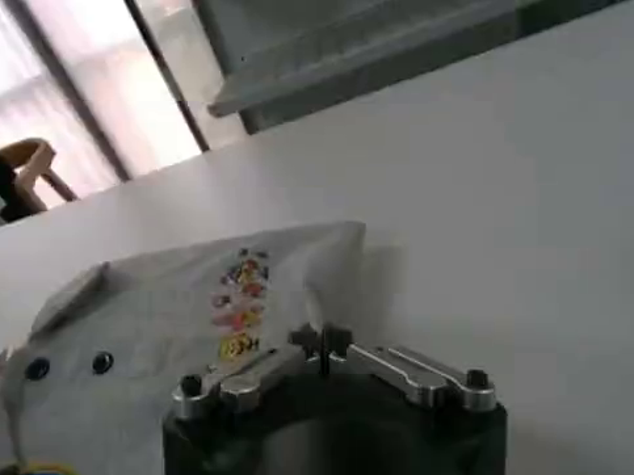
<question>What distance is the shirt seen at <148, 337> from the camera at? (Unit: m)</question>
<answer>About 0.273m</answer>
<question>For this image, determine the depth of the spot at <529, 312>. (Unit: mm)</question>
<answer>About 217mm</answer>
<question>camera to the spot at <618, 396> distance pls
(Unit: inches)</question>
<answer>About 6.7in</answer>
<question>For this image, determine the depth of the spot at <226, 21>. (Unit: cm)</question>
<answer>About 134.7cm</answer>
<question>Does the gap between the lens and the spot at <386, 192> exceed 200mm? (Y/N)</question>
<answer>Y</answer>
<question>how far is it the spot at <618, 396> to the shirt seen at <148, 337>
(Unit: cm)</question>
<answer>About 24.9cm</answer>
